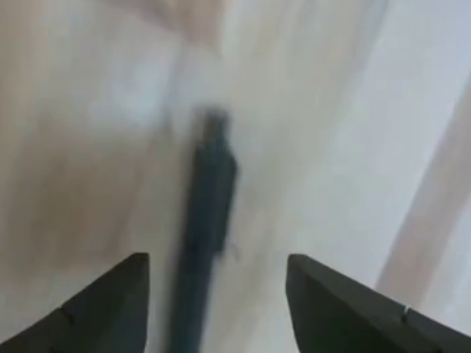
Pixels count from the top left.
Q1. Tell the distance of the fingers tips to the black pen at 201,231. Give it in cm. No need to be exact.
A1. Approximately 2 centimeters

